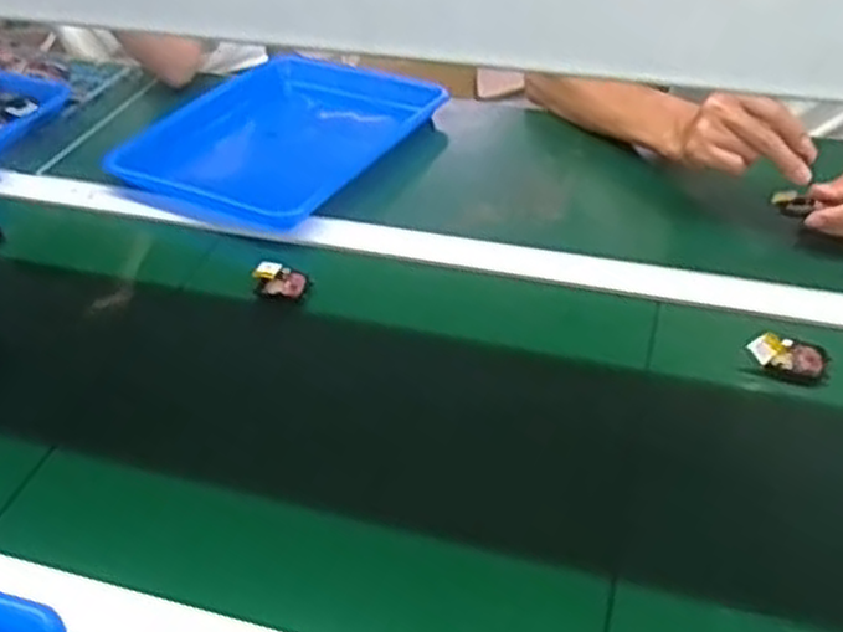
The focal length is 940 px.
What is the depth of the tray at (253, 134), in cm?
102.5
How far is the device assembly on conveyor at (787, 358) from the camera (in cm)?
72.8
